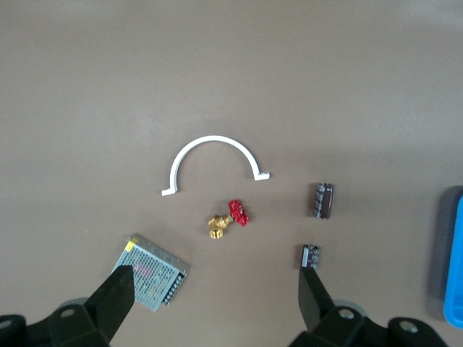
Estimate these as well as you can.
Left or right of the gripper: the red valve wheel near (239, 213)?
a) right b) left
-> a
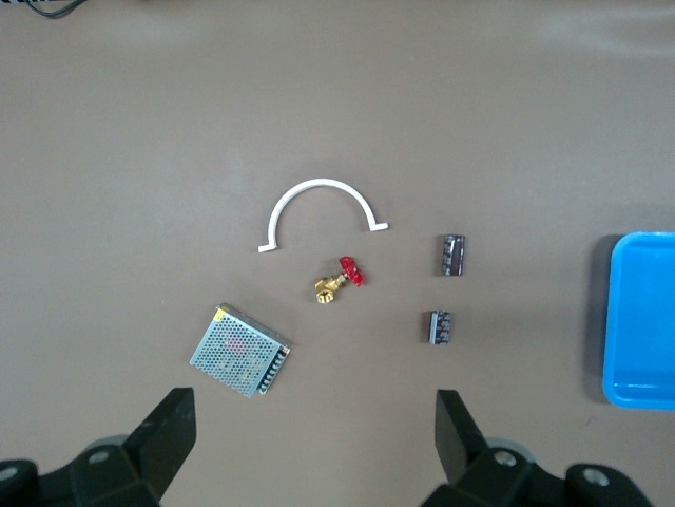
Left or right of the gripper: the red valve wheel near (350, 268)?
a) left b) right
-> b
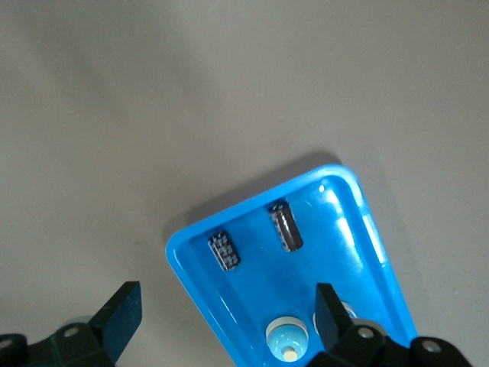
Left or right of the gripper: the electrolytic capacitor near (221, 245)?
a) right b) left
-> b
